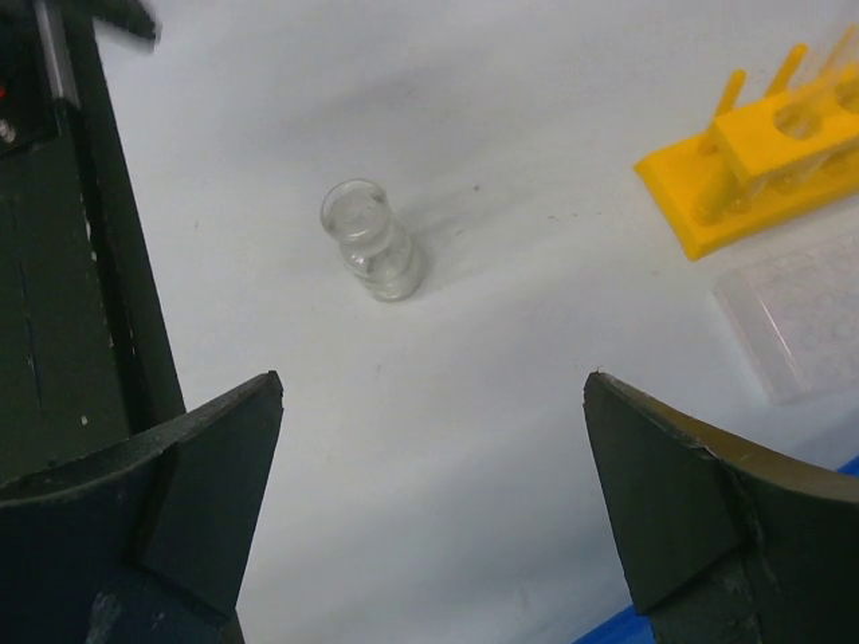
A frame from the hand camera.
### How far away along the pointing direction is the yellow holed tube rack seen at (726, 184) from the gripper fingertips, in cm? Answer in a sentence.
The approach-axis offset between the TCP and the yellow holed tube rack seen at (726, 184) is 16.2 cm.

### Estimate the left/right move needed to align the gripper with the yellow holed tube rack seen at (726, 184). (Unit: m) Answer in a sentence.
For the fingers to line up with the yellow holed tube rack seen at (726, 184), the hand should shift 0.163 m right.

